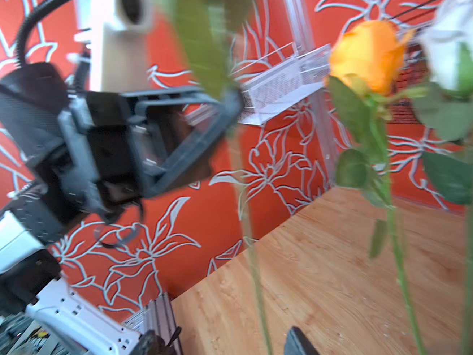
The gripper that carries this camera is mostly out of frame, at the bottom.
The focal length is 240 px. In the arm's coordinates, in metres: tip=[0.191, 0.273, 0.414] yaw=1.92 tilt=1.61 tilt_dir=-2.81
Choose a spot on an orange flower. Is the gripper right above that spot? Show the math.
Orange flower: at (369, 51)
Spot straight below the gripper: below the image
Error right in the image ~ 0.162 m
Error up in the image ~ 0.172 m
Image right, in the arm's axes = (cos(yaw), sin(yaw)) = (cos(1.92), sin(1.92)) = (-0.342, 0.940)
Image up, in the arm's axes = (-sin(yaw), cos(yaw)) = (-0.940, -0.342)
Move = error right * image right + error up * image up = 0.162 * (-0.342, 0.940) + 0.172 * (-0.940, -0.342) = (-0.217, 0.093) m
Goal = tip + move = (0.191, 0.273) + (-0.217, 0.093) = (-0.026, 0.366) m
Distance to move = sqrt((-0.217)**2 + 0.093**2) = 0.236 m
Lined up (within 0.02 m)? 0.236 >= 0.02, so no
